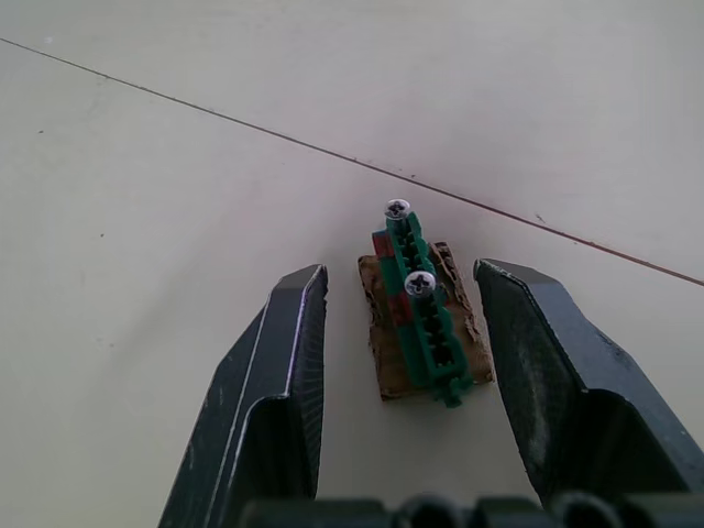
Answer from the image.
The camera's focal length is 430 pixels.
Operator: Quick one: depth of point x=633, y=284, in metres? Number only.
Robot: 0.11
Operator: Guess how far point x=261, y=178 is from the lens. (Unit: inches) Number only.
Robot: 6
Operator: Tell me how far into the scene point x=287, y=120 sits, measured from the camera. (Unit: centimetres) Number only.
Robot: 16
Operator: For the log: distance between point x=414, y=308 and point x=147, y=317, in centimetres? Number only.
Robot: 8
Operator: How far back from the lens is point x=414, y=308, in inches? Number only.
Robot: 3
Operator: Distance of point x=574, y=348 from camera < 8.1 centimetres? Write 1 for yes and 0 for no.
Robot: 1
